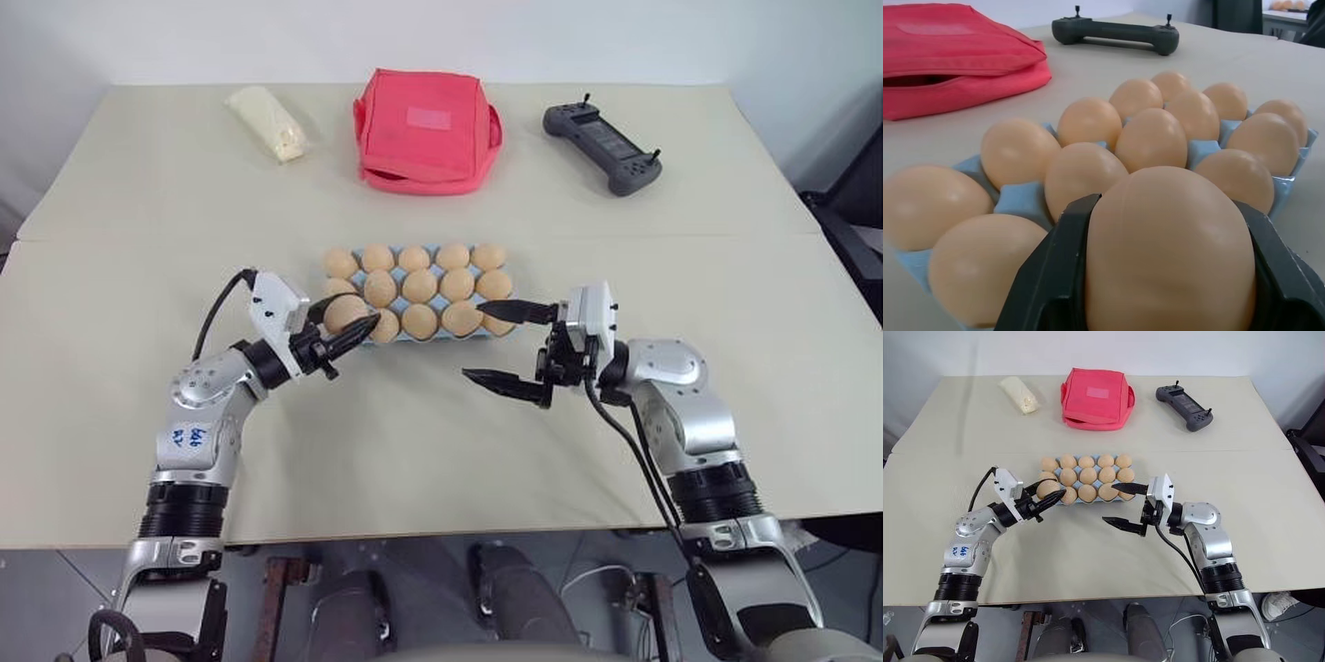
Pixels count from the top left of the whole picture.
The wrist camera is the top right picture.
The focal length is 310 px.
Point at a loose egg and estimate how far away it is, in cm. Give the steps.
Position in the image: (1168, 263)
Opposite edges: (1086, 269), (1254, 269)
Size in the image = 1254 - 1086 = 168 px
True size: about 3.4 cm
Distance from the camera = focal length * true size / size in the image = 310 * 3.4 / 168 = 6.3 cm
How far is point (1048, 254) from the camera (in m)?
0.064
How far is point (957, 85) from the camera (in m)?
0.291
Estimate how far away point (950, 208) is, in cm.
12.4
